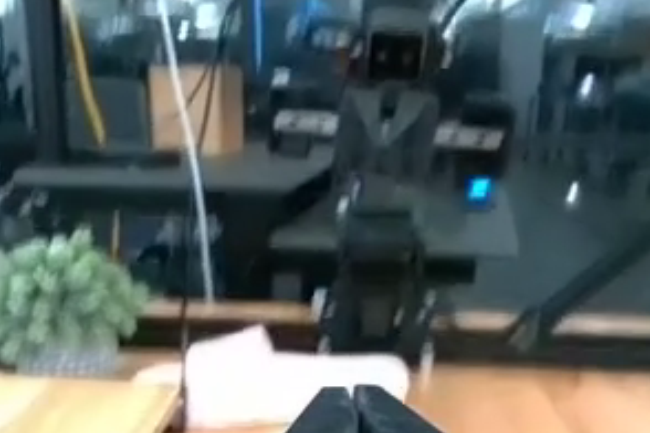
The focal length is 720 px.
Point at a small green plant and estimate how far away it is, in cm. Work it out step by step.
Location: (60, 299)
Endpoints: (46, 239), (68, 347)
Size in the image = sqrt((68 - 46)^2 + (347 - 239)^2) = 110 px
Real size ≈ 10.3 cm
Depth = focal length * real size / size in the image = 720 * 10.3 / 110 = 67.4 cm
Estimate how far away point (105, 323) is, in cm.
64.3
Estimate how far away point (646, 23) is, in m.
2.622
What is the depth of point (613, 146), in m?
2.758
